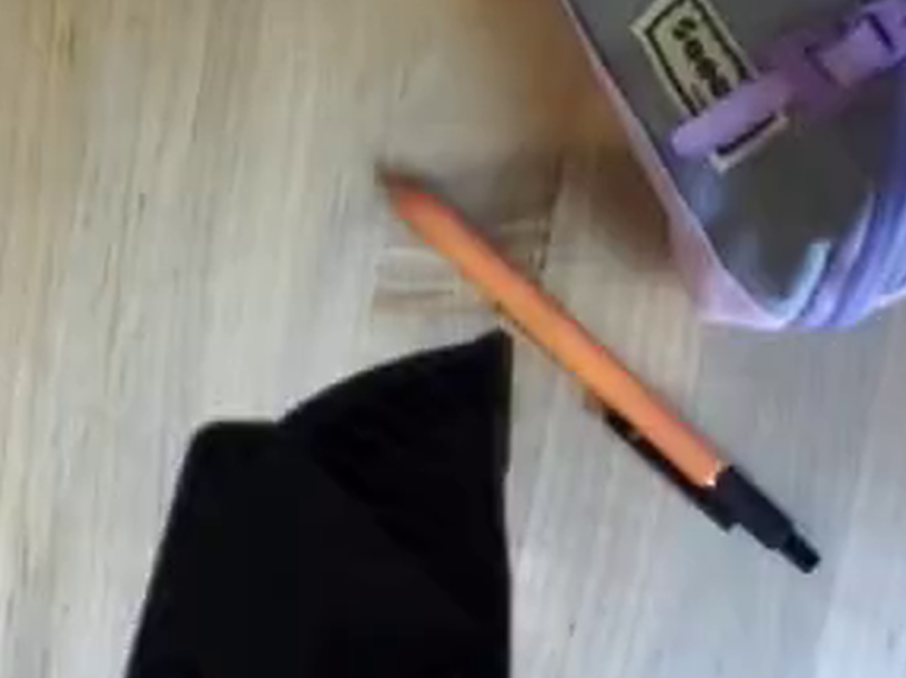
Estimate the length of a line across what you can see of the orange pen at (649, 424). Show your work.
Real size ≈ 15.8 cm
Endpoints: (379, 170), (805, 571)
Size in pixels = √((805 - 379)² + (571 - 170)²) = 585 px
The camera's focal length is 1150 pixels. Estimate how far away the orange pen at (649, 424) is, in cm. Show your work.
Distance from the camera = focal length · real size / size in pixels = 1150 · 15.8 / 585 = 31.1 cm
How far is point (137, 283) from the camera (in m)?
0.33
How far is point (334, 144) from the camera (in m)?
0.32
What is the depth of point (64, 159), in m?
0.33
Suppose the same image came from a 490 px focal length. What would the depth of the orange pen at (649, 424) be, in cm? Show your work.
Distance from the camera = focal length · real size / size in pixels = 490 · 15.8 / 585 = 13.2 cm
